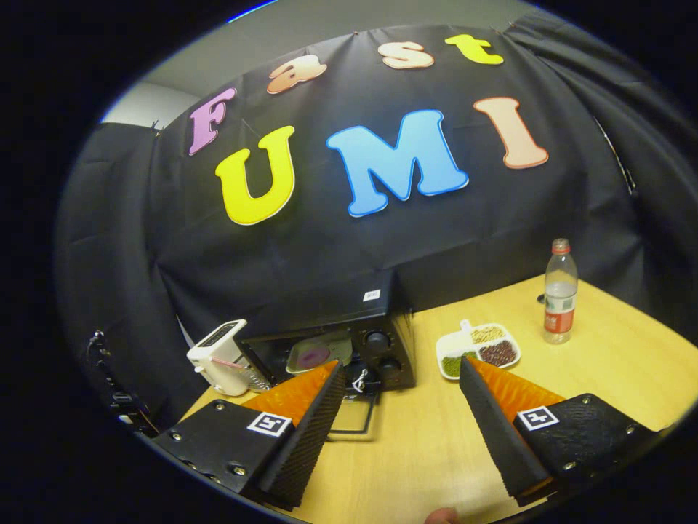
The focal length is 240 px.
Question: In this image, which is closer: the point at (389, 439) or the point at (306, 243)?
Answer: The point at (389, 439) is closest.

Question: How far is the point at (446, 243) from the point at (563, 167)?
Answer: My estimate is 48.7 centimeters.

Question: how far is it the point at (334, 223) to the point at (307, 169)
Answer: roughly 19.0 centimeters

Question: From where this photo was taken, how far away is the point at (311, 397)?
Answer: The point at (311, 397) sits about 10.0 centimeters away.

